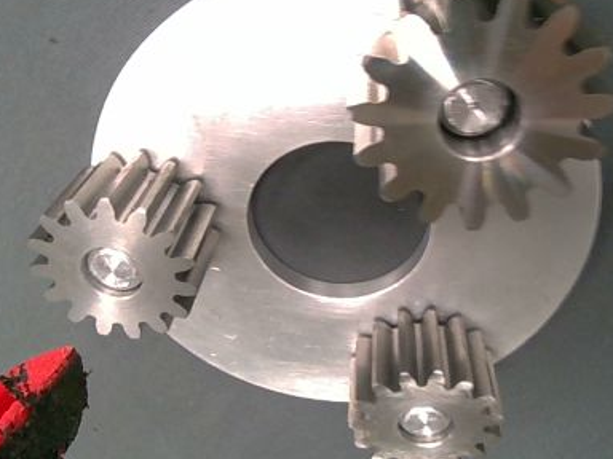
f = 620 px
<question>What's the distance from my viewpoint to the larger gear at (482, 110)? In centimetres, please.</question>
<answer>11.8 centimetres</answer>
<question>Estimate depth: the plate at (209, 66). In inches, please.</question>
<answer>5.7 inches</answer>
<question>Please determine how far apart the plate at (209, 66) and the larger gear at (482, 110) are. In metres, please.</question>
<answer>0.066 metres</answer>
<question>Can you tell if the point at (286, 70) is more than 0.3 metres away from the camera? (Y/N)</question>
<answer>N</answer>
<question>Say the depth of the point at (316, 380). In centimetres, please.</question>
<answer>19.7 centimetres</answer>
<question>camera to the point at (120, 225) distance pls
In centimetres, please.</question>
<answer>14.1 centimetres</answer>
